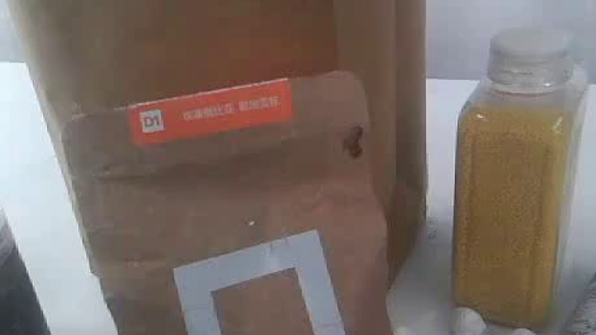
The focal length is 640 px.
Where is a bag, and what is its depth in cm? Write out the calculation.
Position in the image: (234, 227)
Edge pixels: (104, 294), (384, 248)
Apparent size = √((384 − 104)² + (294 − 248)²) = 284 px
True size ≈ 12.2 cm
Distance from the camera = focal length × true size ÷ apparent size = 640 × 12.2 ÷ 284 = 27.5 cm
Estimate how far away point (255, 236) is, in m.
0.271
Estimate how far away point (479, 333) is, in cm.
37.2
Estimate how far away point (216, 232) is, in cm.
26.6
